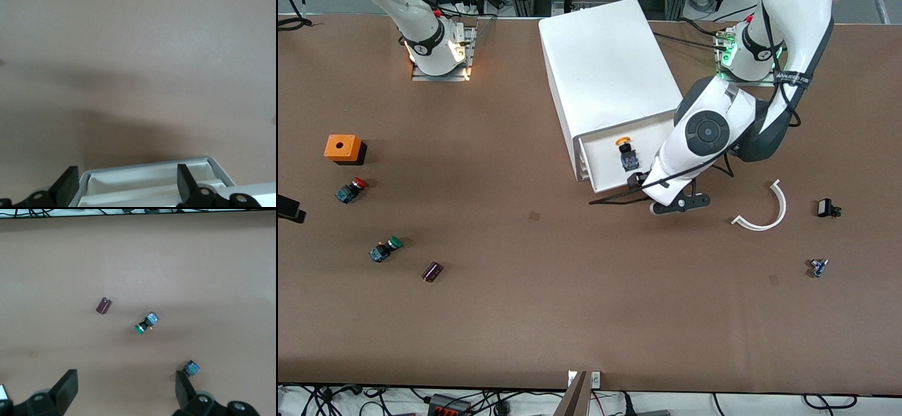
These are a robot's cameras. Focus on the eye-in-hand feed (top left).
1. what depth is the drawer lip at (151, 181) at
0.342 meters
2. Is pixel (266, 184) less than 0.09 meters from the camera?
no
3. Estimate the camera's range to pixel (257, 59).
0.316 meters
4. What's the distance to pixel (96, 125) from the camera position?
0.337 meters
